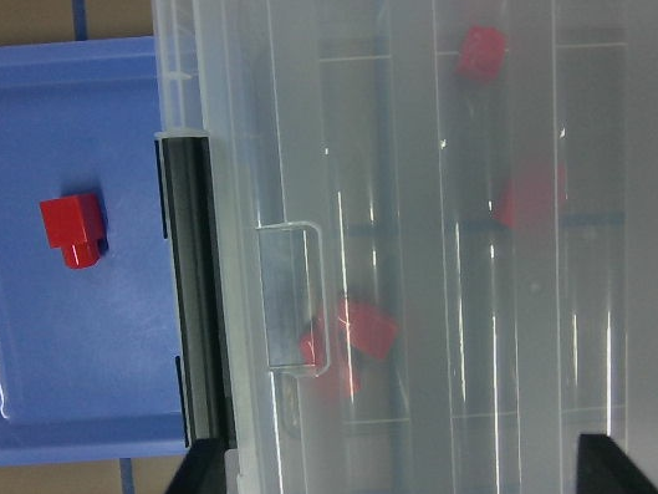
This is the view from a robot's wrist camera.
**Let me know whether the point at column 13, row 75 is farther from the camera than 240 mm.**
Yes

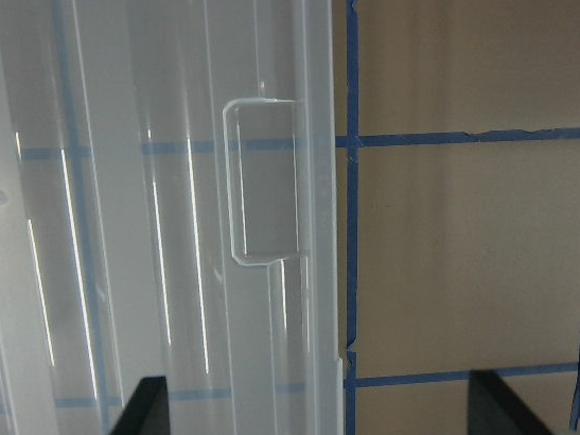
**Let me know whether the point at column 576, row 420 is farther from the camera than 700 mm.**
No

